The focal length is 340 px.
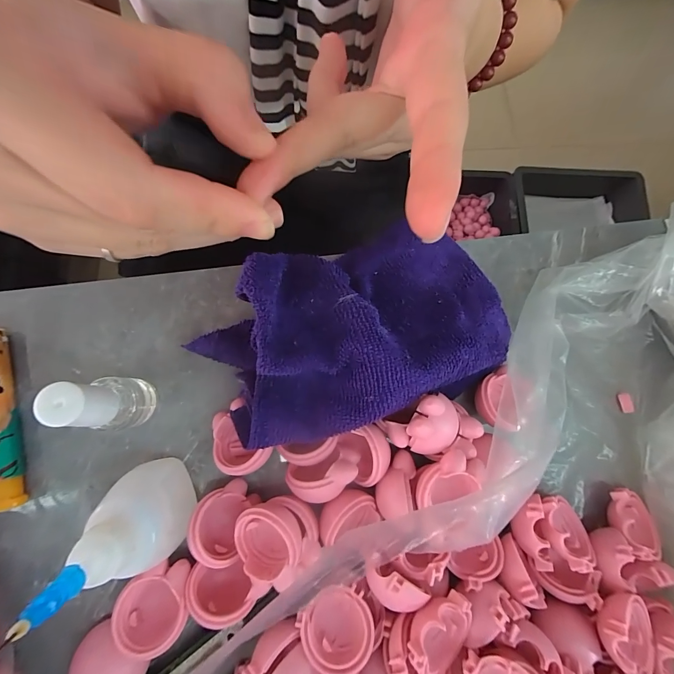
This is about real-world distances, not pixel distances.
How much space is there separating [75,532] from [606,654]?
24.1 centimetres

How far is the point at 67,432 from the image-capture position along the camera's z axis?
15.9cm

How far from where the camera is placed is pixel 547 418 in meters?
0.16

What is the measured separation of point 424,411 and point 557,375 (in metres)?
0.07

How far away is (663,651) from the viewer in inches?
5.76

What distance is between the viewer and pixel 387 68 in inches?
4.97

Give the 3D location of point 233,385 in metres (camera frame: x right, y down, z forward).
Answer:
(-0.053, 0.025, 0.173)

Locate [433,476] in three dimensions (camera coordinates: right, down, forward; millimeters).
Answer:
(41, 59, 144)

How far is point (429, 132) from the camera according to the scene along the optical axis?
0.320 ft

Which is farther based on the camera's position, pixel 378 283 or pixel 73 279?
pixel 73 279

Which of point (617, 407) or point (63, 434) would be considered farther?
point (617, 407)

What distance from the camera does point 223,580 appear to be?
5.95 inches

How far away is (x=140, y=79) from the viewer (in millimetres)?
103

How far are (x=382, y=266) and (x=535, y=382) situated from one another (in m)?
0.10

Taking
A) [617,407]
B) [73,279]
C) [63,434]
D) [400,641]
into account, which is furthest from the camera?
[73,279]

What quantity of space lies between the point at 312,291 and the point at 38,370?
136 millimetres

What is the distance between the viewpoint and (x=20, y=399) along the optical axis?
0.16 m

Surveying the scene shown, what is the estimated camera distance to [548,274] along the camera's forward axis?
184mm

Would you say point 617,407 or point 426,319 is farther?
point 617,407

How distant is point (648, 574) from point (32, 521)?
0.29 metres

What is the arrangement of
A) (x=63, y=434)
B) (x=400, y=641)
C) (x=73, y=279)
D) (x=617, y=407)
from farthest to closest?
(x=73, y=279)
(x=617, y=407)
(x=63, y=434)
(x=400, y=641)

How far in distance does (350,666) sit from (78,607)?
0.394 feet

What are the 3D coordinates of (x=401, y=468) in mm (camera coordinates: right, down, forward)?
(30, 60, 156)
